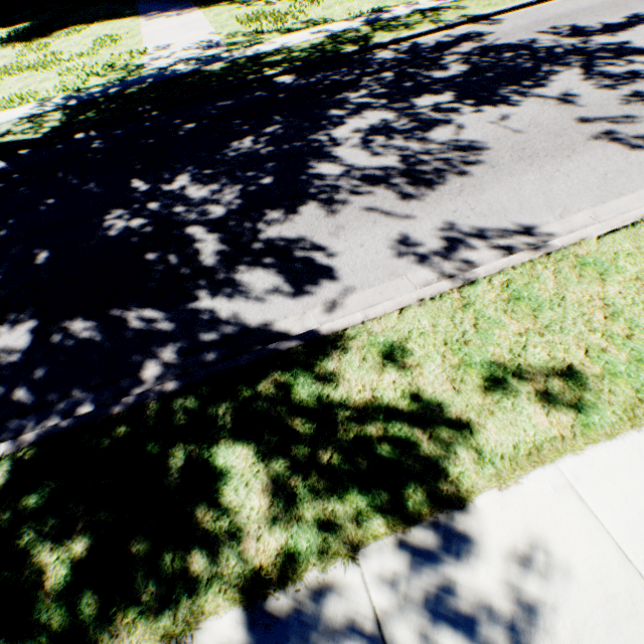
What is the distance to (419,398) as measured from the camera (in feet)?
10.1

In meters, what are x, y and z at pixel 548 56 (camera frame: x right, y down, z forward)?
(5.33, -6.22, 7.56)

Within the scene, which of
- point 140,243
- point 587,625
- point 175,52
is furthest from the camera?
point 175,52

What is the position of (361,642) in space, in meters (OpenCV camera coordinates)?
(0.27, 2.15, 2.16)

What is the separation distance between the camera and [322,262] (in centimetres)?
450

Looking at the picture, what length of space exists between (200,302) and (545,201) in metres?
5.10

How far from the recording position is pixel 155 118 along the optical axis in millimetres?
8523

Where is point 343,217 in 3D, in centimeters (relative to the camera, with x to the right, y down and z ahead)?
(34, -162, 502)

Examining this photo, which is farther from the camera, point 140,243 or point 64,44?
point 64,44

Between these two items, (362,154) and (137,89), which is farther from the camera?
(137,89)

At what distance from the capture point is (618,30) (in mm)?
7949

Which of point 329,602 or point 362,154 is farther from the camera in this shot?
point 362,154

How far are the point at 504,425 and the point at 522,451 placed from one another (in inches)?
9.3

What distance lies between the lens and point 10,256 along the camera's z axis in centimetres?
556

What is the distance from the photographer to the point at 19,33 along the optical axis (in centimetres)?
1930

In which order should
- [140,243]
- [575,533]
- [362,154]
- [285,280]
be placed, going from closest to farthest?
[575,533] < [285,280] < [140,243] < [362,154]

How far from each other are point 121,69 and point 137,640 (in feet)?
52.4

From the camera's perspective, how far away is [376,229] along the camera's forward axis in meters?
4.75

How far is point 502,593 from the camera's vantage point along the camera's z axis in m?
2.21

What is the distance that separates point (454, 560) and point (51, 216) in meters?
8.14

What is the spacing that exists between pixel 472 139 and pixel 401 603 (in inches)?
266

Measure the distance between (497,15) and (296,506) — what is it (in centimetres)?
1424

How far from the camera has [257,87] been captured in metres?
8.92
